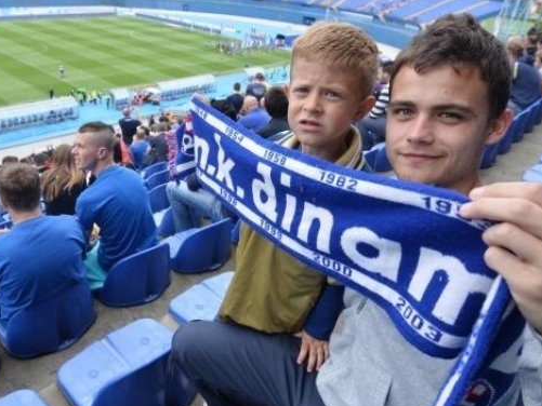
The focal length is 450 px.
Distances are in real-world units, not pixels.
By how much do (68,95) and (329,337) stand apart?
24.7 meters

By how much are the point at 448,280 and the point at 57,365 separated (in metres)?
2.82

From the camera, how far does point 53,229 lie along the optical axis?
284cm

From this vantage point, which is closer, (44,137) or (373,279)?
(373,279)

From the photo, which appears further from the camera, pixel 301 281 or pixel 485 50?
pixel 301 281

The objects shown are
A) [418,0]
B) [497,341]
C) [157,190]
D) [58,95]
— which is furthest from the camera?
[418,0]

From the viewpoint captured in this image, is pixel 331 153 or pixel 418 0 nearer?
pixel 331 153

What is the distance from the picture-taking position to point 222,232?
4129 mm

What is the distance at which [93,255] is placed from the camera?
3.75m

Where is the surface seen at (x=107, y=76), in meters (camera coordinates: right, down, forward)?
(-9.82, -7.64, 25.93)

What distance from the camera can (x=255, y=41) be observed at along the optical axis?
35.9 metres

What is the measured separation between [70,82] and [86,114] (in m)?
4.43

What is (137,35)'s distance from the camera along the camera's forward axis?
36.5 meters

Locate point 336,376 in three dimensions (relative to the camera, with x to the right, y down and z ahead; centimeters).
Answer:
(21, 57, 152)

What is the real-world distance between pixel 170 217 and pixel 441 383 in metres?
4.49

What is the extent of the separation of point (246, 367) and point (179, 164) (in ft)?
3.30

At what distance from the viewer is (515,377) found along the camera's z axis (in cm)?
117

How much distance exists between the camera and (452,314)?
1116mm

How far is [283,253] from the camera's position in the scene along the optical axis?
5.63 ft

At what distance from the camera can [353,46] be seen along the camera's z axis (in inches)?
72.0

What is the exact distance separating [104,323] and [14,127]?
18.6m

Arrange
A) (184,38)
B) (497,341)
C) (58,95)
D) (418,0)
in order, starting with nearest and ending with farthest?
(497,341) → (58,95) → (184,38) → (418,0)

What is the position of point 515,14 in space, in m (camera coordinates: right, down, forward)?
(19.82, -15.55, 39.95)
